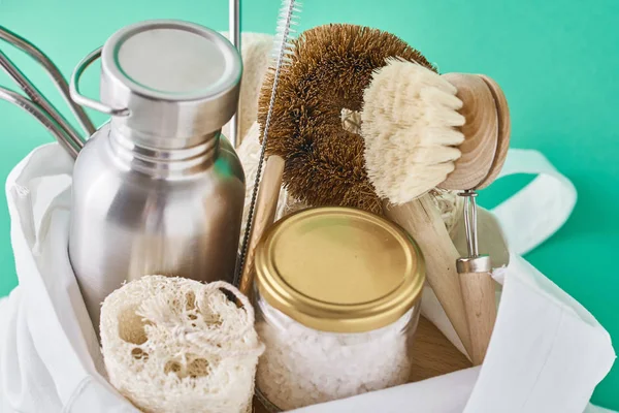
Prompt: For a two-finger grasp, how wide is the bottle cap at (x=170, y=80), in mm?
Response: About 56 mm

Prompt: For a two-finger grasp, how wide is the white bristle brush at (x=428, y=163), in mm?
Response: About 53 mm

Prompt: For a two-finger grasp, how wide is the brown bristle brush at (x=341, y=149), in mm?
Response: About 94 mm

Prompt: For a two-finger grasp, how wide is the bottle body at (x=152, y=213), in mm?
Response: About 70 mm

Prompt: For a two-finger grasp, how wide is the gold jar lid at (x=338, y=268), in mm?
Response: About 71 mm

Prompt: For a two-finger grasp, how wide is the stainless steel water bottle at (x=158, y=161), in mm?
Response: About 68 mm

